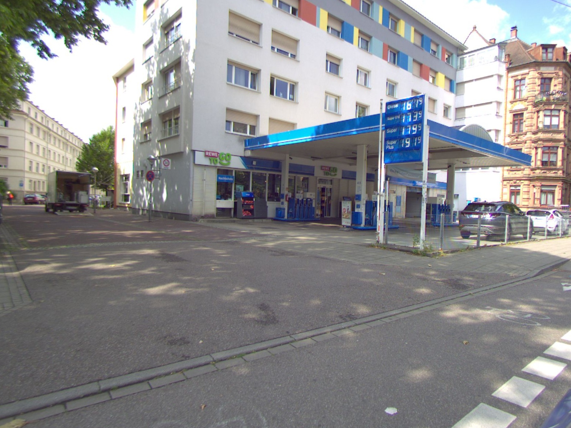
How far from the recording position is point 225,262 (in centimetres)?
782

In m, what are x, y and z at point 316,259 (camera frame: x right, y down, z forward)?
(0.75, 1.05, 8.64)

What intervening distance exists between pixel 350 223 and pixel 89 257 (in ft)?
42.3

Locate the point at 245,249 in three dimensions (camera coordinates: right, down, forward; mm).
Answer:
(-1099, 938, 10094)

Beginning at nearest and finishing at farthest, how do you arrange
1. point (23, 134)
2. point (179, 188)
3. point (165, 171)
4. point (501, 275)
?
point (501, 275) < point (179, 188) < point (165, 171) < point (23, 134)

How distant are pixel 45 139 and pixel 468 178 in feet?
237

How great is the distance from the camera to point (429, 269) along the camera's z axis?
316 inches

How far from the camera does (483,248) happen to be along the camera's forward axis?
11.2m

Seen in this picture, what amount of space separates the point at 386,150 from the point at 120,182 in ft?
100

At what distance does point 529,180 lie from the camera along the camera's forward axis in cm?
3553

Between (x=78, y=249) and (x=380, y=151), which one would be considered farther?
(x=380, y=151)

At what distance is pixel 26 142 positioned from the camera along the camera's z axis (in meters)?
58.8

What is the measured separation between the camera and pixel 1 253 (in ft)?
27.3

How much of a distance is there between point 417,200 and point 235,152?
24198mm

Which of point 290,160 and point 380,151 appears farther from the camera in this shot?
point 290,160

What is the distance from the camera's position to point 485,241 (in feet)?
46.2

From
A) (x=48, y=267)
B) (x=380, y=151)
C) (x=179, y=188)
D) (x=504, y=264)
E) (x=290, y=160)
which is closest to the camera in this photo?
(x=48, y=267)

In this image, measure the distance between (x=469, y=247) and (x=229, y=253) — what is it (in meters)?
7.19

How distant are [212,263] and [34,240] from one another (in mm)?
6590

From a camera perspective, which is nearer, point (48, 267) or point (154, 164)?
point (48, 267)

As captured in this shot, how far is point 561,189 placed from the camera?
112 feet

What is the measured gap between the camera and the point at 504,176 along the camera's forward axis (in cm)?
3716

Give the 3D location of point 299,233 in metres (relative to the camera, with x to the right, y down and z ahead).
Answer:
(0.61, 0.80, 15.55)
